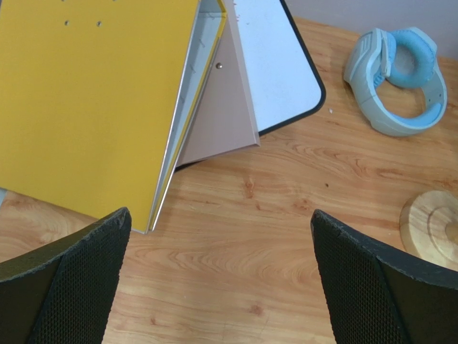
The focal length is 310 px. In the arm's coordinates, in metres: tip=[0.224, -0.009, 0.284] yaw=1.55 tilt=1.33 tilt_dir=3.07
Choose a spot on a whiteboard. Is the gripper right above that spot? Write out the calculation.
Whiteboard: pixel (286, 86)
Going straight down, the gripper lands at: (180, 282)
Error right in the picture ~ 0.107 m
Error up in the picture ~ 0.217 m
Picture right, in the arm's axes = (cos(yaw), sin(yaw)) = (cos(1.55), sin(1.55)) = (0.021, 1.000)
Picture up, in the arm's axes = (-sin(yaw), cos(yaw)) = (-1.000, 0.021)
Move = error right * picture right + error up * picture up = 0.107 * (0.021, 1.000) + 0.217 * (-1.000, 0.021) = (-0.215, 0.112) m
Goal = tip + move = (0.224, -0.009) + (-0.215, 0.112) = (0.009, 0.103) m
Length of the move = sqrt((-0.215)**2 + 0.112**2) = 0.242 m
Lined up (within 0.02 m)? 0.242 >= 0.02, so no
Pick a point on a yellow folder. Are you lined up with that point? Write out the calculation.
Yellow folder: pixel (99, 62)
Going straight down, the gripper lands at: (180, 282)
Error right in the picture ~ -0.119 m
Error up in the picture ~ 0.229 m
Picture right, in the arm's axes = (cos(yaw), sin(yaw)) = (cos(1.55), sin(1.55)) = (0.021, 1.000)
Picture up, in the arm's axes = (-sin(yaw), cos(yaw)) = (-1.000, 0.021)
Move = error right * picture right + error up * picture up = -0.119 * (0.021, 1.000) + 0.229 * (-1.000, 0.021) = (-0.231, -0.114) m
Goal = tip + move = (0.224, -0.009) + (-0.231, -0.114) = (-0.007, -0.123) m
Length of the move = sqrt((-0.231)**2 + (-0.114)**2) = 0.258 m
Lined up (within 0.02 m)? 0.258 >= 0.02, so no
